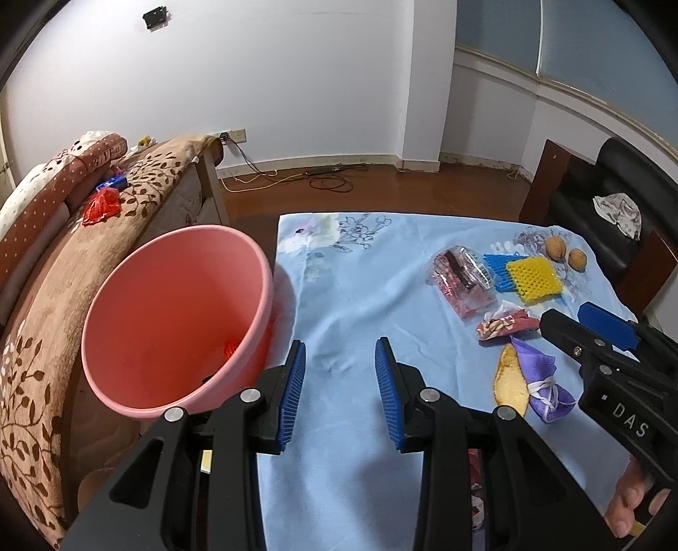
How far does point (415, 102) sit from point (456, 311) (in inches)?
60.68

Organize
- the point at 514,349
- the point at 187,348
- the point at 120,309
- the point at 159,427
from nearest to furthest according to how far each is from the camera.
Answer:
the point at 159,427, the point at 514,349, the point at 120,309, the point at 187,348

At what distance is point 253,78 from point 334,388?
5.386ft

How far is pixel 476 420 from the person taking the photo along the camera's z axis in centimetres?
6.8

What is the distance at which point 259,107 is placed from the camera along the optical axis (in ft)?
4.173

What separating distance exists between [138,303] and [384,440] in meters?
0.317

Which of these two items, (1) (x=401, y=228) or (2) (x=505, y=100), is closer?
(1) (x=401, y=228)

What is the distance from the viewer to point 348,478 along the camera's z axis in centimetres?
14.4

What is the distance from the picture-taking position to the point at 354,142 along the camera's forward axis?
1539 mm

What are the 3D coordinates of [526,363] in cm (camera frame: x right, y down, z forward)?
(16.5, 7.4, 17.8)

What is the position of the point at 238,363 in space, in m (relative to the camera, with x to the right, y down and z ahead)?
(-0.071, 0.059, 0.166)

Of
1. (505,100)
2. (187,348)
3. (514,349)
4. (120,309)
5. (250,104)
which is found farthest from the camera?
(505,100)

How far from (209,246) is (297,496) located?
0.272 metres

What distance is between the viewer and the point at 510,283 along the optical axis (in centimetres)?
25.9

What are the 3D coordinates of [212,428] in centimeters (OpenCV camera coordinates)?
(-4.0, 4.7, 6.5)

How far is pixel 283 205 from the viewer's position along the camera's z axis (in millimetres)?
1311

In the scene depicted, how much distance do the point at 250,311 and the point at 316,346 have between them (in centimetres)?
16.8

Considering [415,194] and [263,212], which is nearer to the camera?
[263,212]

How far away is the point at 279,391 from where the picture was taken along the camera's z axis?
3.27 inches

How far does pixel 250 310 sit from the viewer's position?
341mm

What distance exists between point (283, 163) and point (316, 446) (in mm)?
1685

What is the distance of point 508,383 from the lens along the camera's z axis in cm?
18.1

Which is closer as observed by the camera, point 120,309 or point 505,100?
point 120,309
